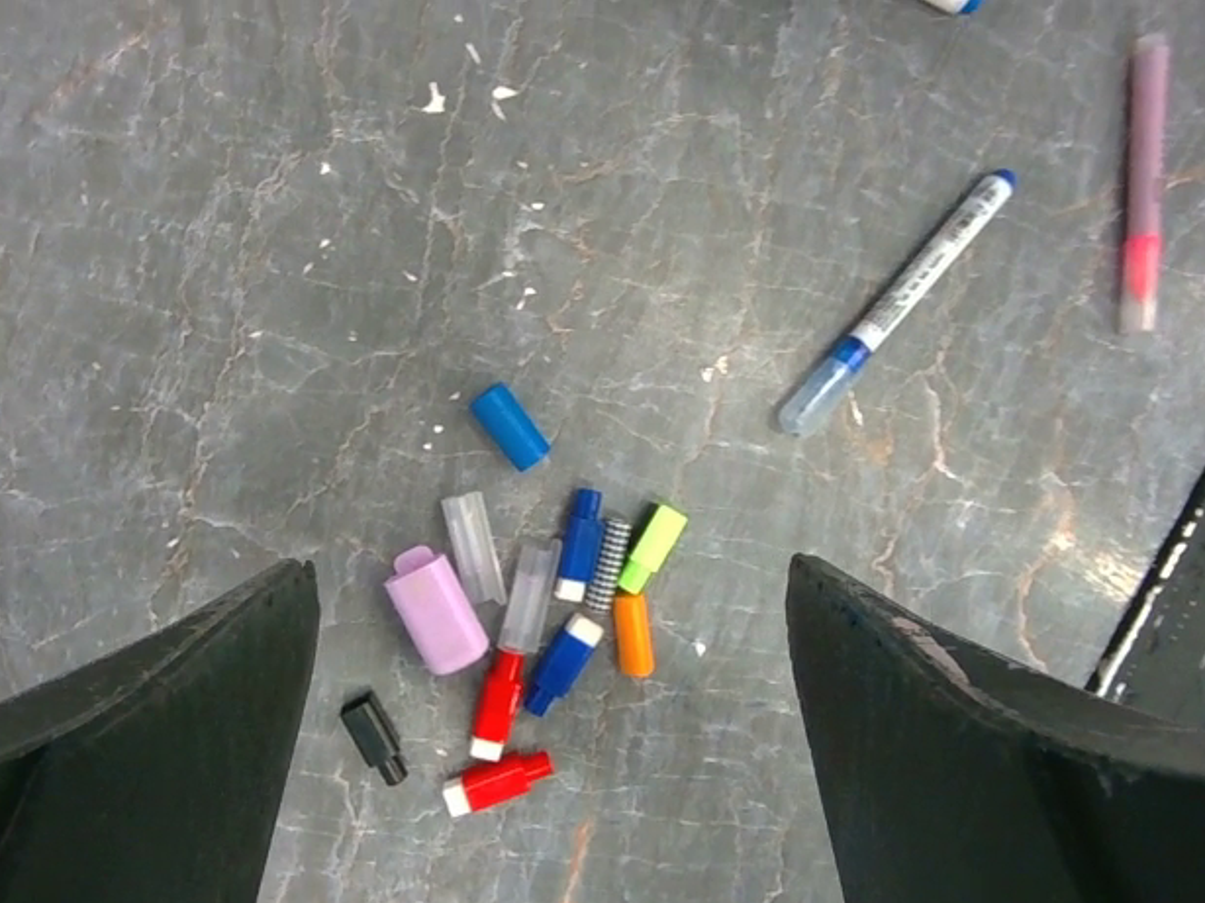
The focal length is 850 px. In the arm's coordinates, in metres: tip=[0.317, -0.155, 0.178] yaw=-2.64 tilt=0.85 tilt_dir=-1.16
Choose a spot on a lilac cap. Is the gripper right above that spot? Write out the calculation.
Lilac cap: pixel (428, 598)
Spot straight below the gripper: (503, 501)
Gap right in the picture ≈ -0.028 m
Gap up in the picture ≈ -0.032 m
Picture right, in the arm's axes = (cos(yaw), sin(yaw)) = (cos(-2.64), sin(-2.64)) = (-0.877, -0.481)
Picture up, in the arm's axes = (-sin(yaw), cos(yaw)) = (0.481, -0.877)
Move = gap right × picture right + gap up × picture up = -0.028 × (-0.877, -0.481) + (-0.032) × (0.481, -0.877) = (0.009, 0.042) m
Target = tip + move = (0.317, -0.155) + (0.009, 0.042) = (0.326, -0.113) m
Length of the move = √(0.009² + 0.042²) = 0.043 m
Lined up (within 0.02 m)? 0.043 ≥ 0.02, so no
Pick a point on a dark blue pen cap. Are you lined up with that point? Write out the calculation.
Dark blue pen cap: pixel (496, 408)
Spot straight below the gripper: (503, 501)
Gap right in the picture ≈ -0.003 m
Gap up in the picture ≈ 0.035 m
Picture right, in the arm's axes = (cos(yaw), sin(yaw)) = (cos(-2.64), sin(-2.64)) = (-0.877, -0.481)
Picture up, in the arm's axes = (-sin(yaw), cos(yaw)) = (0.481, -0.877)
Move = gap right × picture right + gap up × picture up = -0.003 × (-0.877, -0.481) + 0.035 × (0.481, -0.877) = (0.019, -0.029) m
Target = tip + move = (0.317, -0.155) + (0.019, -0.029) = (0.336, -0.184) m
Length of the move = √(0.019² + (-0.029)²) = 0.035 m
Lined up (within 0.02 m)? 0.035 ≥ 0.02, so no
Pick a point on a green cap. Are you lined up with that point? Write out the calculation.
Green cap: pixel (665, 525)
Spot straight below the gripper: (503, 501)
Gap right in the picture ≈ 0.059 m
Gap up in the picture ≈ -0.009 m
Picture right, in the arm's axes = (cos(yaw), sin(yaw)) = (cos(-2.64), sin(-2.64)) = (-0.877, -0.481)
Picture up, in the arm's axes = (-sin(yaw), cos(yaw)) = (0.481, -0.877)
Move = gap right × picture right + gap up × picture up = 0.059 × (-0.877, -0.481) + (-0.009) × (0.481, -0.877) = (-0.056, -0.020) m
Target = tip + move = (0.317, -0.155) + (-0.056, -0.020) = (0.261, -0.175) m
Length of the move = √((-0.056)² + (-0.020)²) = 0.059 m
Lined up (within 0.02 m)? 0.059 ≥ 0.02, so no
